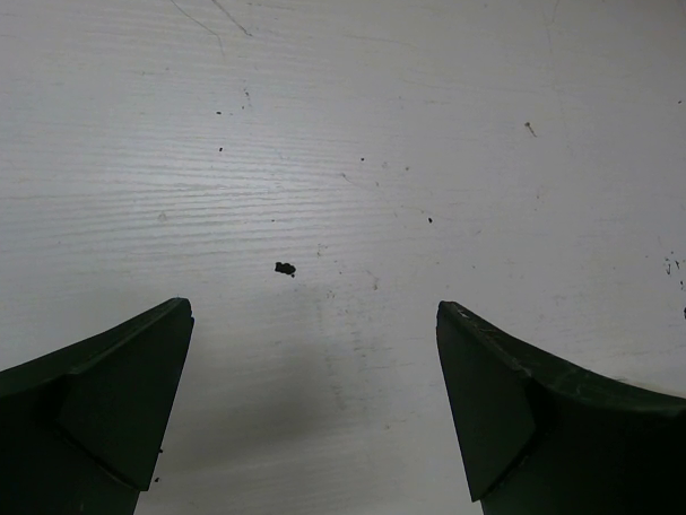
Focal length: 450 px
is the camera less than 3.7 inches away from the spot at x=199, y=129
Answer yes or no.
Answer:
No.
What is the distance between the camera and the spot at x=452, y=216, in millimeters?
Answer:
253 millimeters.
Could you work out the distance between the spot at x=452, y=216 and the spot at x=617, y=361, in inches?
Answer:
5.8 inches.
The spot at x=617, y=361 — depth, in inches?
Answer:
11.2 inches.
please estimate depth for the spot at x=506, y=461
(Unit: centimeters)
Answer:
9.3 centimeters.
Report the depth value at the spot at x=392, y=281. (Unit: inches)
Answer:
9.4 inches.
